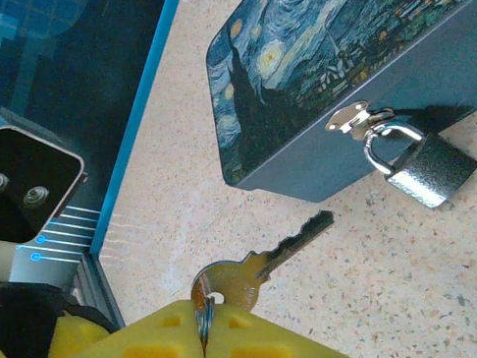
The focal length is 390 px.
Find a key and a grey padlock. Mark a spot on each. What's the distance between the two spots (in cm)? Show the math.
Key: at (233, 279), depth ≈ 9.0 cm
Grey padlock: at (433, 167), depth ≈ 18.3 cm
Offset in the image plane ≈ 10.8 cm
Depth offset = 18.3 - 9.0 = 9.3 cm
Total distance = √(offset in the image plane² + depth offset²) = √(10.8² + 9.3²) = 14.3 cm
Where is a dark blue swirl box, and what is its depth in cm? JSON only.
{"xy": [400, 25], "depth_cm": 15.3}
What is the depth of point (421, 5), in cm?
14.7
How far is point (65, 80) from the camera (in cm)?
66.6
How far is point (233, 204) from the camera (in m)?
0.358
